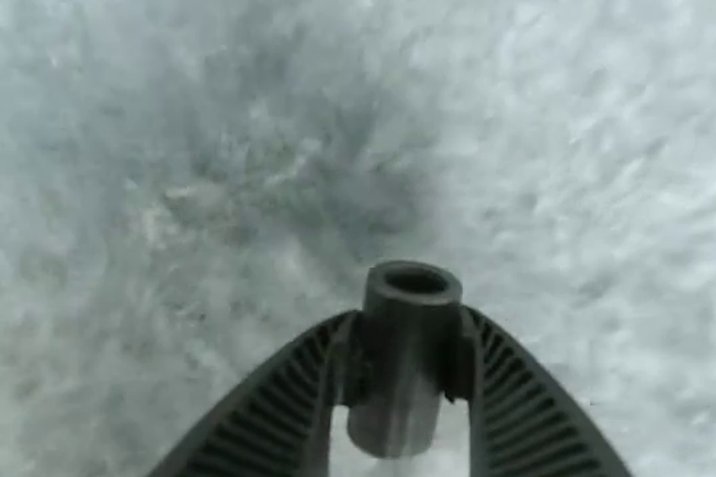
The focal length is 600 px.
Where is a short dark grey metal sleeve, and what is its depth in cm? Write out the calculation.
Location: (407, 326)
Edges: (378, 456), (421, 264)
Size in pixels = sqrt((421 - 378)^2 + (456 - 264)^2) = 197 px
True size: about 4.0 cm
Depth = focal length * true size / size in pixels = 600 * 4.0 / 197 = 12.2 cm
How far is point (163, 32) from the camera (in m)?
0.170
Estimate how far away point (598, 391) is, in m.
0.160
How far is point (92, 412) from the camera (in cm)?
17.2
